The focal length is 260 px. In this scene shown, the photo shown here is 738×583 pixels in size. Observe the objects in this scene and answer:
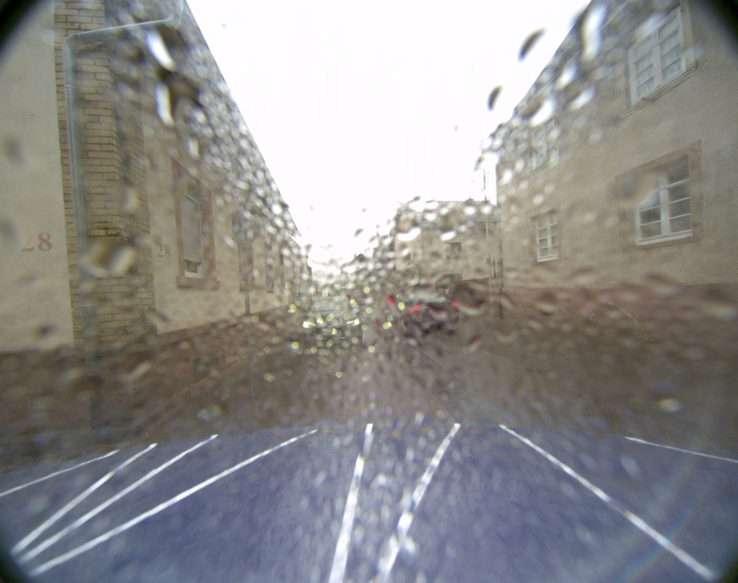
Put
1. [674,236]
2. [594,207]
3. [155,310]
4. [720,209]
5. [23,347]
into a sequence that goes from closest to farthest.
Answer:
1. [23,347]
2. [155,310]
3. [720,209]
4. [674,236]
5. [594,207]

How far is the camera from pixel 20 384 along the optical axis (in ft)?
9.02

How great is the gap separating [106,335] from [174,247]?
69.1 inches

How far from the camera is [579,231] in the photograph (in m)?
6.79

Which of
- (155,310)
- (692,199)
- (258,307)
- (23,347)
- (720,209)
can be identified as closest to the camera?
(23,347)

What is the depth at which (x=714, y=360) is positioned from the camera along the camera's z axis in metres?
4.43

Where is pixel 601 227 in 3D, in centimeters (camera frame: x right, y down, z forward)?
(553, -161, 621)

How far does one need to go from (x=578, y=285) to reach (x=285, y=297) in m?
11.9

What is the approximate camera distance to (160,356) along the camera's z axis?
3500 millimetres

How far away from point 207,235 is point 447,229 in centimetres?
1884

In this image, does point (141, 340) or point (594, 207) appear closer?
point (141, 340)

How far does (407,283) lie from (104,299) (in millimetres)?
21514

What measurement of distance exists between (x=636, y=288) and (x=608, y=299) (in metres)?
0.60

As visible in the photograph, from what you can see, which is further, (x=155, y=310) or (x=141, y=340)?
(x=155, y=310)

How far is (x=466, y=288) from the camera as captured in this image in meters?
12.8

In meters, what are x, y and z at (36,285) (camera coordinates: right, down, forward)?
(-3.60, -0.09, 2.80)

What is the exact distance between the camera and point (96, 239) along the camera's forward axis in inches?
111

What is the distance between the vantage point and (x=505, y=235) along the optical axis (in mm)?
9858

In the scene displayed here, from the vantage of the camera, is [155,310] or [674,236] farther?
[674,236]

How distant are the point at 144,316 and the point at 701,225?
8845 mm

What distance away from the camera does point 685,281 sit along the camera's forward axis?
4752 mm

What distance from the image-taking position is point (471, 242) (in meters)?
21.3

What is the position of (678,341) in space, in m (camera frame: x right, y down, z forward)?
(5.79, 0.88, 4.87)
